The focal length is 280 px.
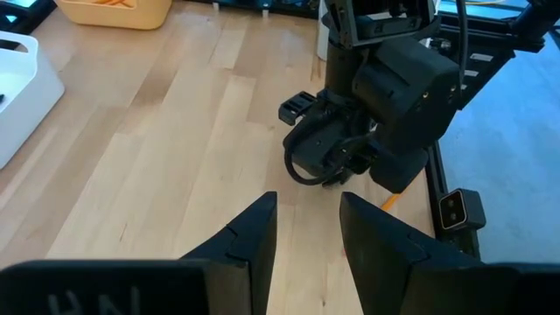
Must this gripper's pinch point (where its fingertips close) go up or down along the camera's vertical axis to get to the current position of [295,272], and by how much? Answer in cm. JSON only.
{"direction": "down", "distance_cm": 11.6}

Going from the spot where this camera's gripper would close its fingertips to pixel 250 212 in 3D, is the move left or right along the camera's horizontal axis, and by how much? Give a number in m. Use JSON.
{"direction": "left", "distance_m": 0.020}

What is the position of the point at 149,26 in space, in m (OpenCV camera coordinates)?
(-0.257, -0.257, 0.541)

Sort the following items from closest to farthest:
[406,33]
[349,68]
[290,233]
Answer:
[406,33], [349,68], [290,233]

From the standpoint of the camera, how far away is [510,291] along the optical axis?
36mm

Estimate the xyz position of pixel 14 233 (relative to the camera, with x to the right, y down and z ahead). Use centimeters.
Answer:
(-32.3, 8.8, 33.8)

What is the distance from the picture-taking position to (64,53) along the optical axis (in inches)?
19.83

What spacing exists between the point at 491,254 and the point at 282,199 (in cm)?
124.9

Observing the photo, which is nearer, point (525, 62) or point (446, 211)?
point (446, 211)

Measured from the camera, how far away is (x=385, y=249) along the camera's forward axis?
0.226 ft

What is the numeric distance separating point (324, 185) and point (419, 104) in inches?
8.49

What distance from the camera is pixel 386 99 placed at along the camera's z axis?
21.3 centimetres

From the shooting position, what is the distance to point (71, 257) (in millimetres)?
329

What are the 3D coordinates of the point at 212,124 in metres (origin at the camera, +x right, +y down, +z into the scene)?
(-0.111, -0.056, 0.445)

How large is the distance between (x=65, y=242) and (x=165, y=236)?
0.384ft

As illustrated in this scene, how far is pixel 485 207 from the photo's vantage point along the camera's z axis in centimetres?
130.8

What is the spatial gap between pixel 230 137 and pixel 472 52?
570 millimetres

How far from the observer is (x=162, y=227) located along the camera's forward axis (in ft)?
1.166

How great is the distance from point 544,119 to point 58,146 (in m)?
2.250

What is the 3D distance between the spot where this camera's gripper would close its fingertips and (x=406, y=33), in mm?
191

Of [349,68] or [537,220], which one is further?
[537,220]

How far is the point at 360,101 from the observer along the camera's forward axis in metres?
0.242

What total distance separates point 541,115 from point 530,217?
74.3 cm

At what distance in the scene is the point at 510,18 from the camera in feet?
2.018

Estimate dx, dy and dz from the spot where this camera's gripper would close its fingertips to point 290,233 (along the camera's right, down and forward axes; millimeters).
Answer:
(-1, 75, 254)

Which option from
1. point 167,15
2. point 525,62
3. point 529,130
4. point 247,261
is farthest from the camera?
point 525,62

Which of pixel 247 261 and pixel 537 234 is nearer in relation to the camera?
pixel 247 261
